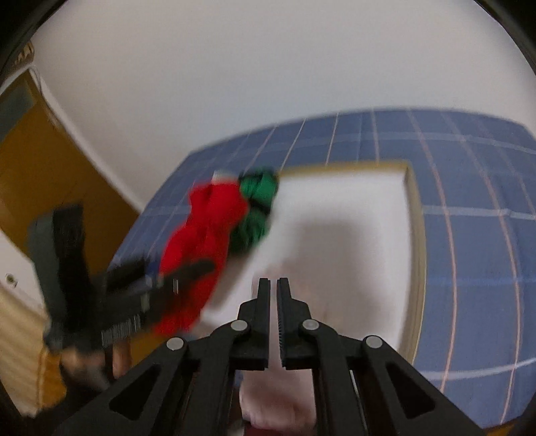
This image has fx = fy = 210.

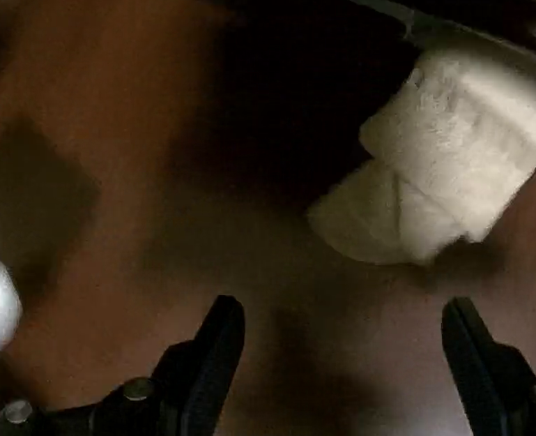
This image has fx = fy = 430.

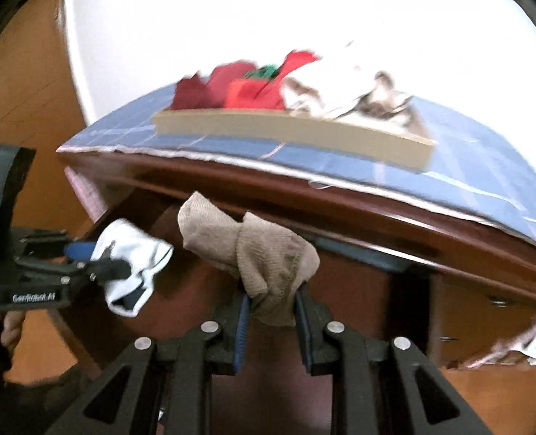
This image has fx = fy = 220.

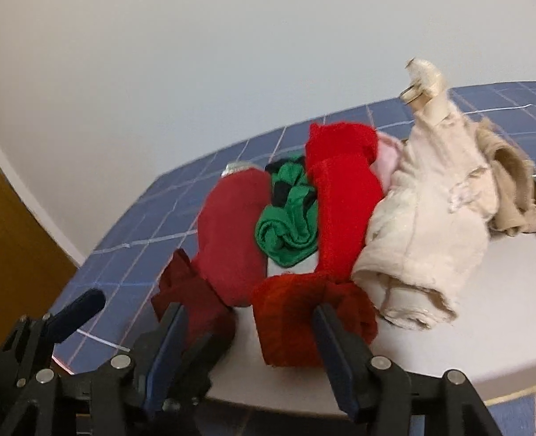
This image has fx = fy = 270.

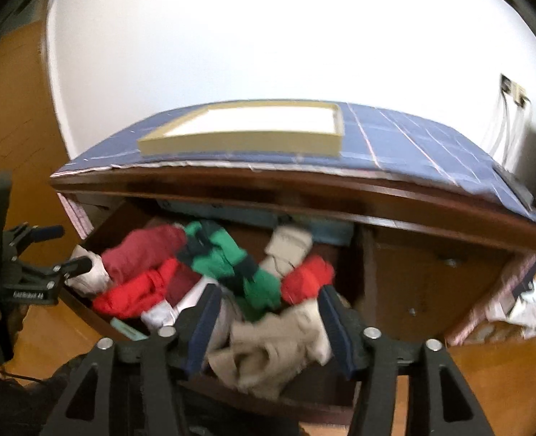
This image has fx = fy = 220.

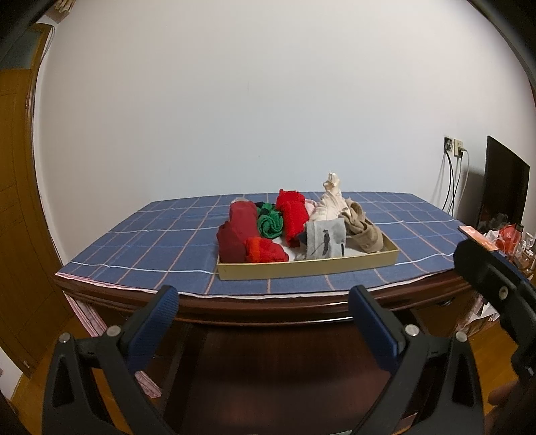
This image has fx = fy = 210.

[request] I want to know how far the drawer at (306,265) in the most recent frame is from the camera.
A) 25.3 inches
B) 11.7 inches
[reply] B
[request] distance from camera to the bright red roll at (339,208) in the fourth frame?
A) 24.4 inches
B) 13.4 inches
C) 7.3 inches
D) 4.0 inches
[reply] C
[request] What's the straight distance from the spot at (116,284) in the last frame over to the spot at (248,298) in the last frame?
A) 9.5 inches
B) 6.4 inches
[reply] A
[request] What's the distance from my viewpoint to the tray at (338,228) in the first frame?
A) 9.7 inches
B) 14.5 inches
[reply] A
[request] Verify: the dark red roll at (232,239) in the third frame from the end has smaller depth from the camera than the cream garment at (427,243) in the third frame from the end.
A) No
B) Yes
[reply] A
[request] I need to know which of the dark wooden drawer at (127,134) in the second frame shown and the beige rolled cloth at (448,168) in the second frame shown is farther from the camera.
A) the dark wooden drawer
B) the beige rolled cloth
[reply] A
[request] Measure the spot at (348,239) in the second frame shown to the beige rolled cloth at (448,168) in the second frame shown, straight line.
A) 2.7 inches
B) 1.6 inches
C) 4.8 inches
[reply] B
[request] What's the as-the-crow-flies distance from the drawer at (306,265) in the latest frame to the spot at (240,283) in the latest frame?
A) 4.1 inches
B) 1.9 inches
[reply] A
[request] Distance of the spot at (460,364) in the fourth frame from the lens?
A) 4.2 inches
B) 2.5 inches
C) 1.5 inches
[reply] A
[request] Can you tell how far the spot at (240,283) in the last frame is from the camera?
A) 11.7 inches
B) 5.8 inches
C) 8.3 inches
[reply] A
